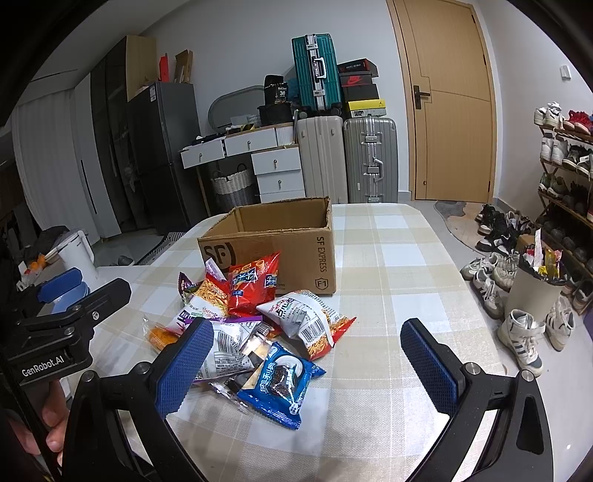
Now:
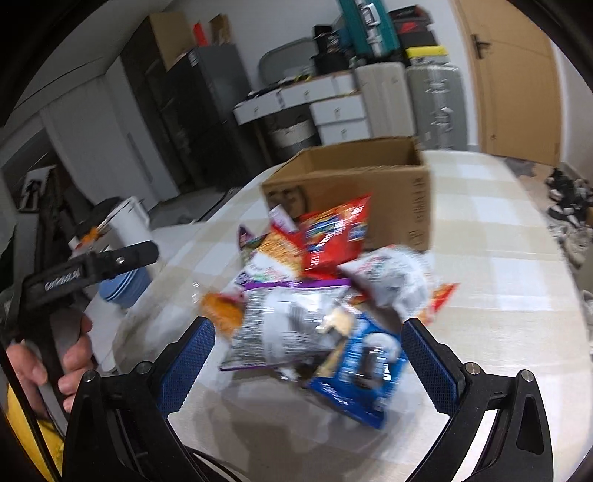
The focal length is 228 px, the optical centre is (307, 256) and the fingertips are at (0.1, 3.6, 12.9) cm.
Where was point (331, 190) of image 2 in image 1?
[253, 246]
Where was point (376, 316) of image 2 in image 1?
[288, 345]
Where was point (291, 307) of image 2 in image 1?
[219, 334]
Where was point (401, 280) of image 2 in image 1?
[303, 316]
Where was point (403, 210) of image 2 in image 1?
[310, 262]
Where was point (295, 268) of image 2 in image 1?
[223, 308]
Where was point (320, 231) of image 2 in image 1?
[242, 280]
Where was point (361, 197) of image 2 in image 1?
[274, 254]
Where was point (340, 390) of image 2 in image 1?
[261, 399]
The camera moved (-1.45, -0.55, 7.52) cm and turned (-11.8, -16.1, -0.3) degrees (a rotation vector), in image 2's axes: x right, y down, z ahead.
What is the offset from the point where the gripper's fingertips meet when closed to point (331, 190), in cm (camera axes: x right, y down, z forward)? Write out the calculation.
In image 1: (253, 246)
Lens distortion: too large to triangulate
Depth by eye ≈ 26.2 cm
Right of the camera ≈ 2.9 cm
Down from the camera ≈ -7.9 cm
From the fingertips = (right, down, depth) − fingertips = (2.9, -7.9, 26.2) − (0.1, 3.6, 12.9) = (2.8, -11.5, 13.3) cm
Between the fingers? no
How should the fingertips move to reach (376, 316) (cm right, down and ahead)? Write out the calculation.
In image 1: (288, 345)
Lens distortion: too large to triangulate
Depth by eye ≈ 22.6 cm
Right of the camera ≈ 7.3 cm
Down from the camera ≈ 6.3 cm
From the fingertips = (right, down, depth) − fingertips = (7.3, 6.3, 22.6) − (0.1, 3.6, 12.9) = (7.2, 2.7, 9.7) cm
Between the fingers? no
